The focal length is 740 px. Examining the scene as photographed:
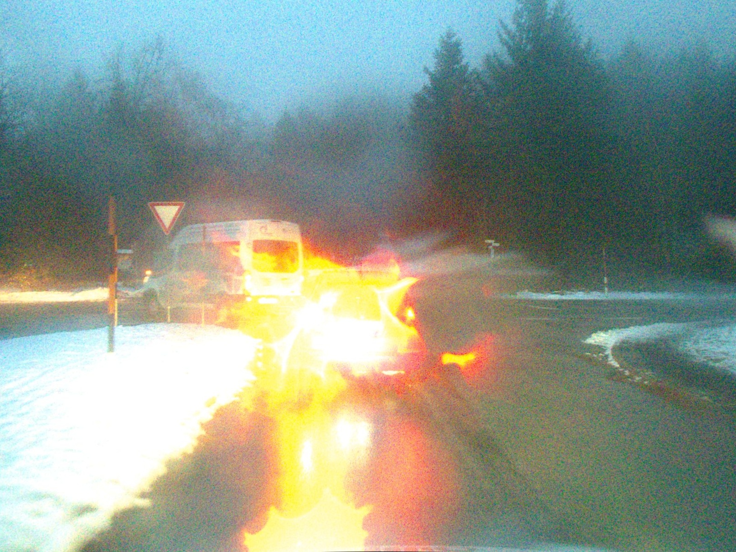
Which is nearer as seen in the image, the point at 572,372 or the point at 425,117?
the point at 572,372

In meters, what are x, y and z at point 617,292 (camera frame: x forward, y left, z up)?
(40.80, -13.78, -0.87)

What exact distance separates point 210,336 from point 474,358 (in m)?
5.07

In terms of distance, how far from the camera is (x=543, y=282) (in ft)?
137

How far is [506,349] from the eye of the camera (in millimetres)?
14320

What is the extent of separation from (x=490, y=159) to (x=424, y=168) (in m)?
5.85

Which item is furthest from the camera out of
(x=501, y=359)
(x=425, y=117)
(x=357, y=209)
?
(x=425, y=117)

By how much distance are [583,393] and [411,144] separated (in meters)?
47.4

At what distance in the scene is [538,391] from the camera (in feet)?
31.5

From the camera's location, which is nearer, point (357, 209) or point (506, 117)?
point (357, 209)

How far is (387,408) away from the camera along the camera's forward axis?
911 cm

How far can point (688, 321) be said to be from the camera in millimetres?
20075

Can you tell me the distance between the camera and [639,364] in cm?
1186

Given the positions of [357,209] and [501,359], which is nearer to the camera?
[357,209]

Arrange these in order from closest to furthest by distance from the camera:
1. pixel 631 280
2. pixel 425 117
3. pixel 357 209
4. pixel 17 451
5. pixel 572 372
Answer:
pixel 17 451 < pixel 357 209 < pixel 572 372 < pixel 631 280 < pixel 425 117

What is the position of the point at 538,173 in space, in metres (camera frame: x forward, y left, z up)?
(52.96, -12.25, 6.99)

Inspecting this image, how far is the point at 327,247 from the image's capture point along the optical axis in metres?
9.60

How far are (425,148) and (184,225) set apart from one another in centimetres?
3919

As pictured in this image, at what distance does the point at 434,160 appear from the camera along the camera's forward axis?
54.7 metres

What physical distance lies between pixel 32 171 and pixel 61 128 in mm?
3460

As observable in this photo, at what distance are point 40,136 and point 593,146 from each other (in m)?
36.8

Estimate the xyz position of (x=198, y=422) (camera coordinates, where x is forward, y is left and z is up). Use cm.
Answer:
(706, 161, -132)

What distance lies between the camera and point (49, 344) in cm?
1226
